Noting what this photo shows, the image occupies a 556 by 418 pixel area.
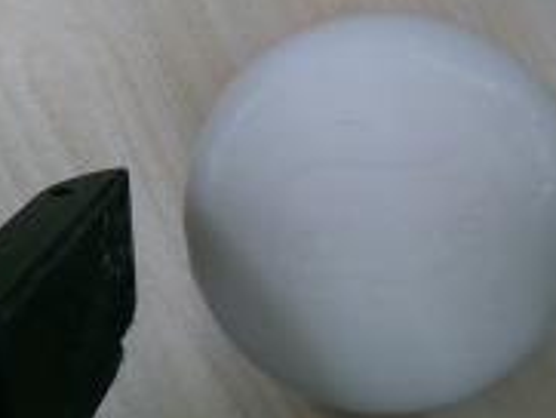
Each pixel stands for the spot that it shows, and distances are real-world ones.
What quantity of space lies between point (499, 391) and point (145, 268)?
0.257 feet

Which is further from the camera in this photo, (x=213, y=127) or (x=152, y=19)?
(x=152, y=19)

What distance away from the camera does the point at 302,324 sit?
10.7 cm

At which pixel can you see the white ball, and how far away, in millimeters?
(385, 207), 103 millimeters

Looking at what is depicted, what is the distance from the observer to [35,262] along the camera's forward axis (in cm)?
7.3

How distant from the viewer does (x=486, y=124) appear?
10.1 cm

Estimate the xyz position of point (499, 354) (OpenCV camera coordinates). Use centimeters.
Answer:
(3.5, 2.3, 10.4)

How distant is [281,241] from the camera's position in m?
0.106

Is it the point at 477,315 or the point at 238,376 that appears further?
the point at 238,376

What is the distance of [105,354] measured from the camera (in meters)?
0.088

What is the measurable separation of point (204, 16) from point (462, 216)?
69 mm

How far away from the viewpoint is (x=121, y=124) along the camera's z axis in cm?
14.1

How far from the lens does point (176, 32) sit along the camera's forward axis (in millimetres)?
138

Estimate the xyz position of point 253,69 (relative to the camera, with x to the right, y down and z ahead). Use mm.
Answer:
(-4, -23, 107)

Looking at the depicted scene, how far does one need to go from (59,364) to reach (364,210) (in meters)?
0.049

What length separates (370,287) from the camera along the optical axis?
0.343ft

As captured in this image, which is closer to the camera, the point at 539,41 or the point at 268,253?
the point at 268,253

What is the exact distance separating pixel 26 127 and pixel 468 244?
0.309 feet
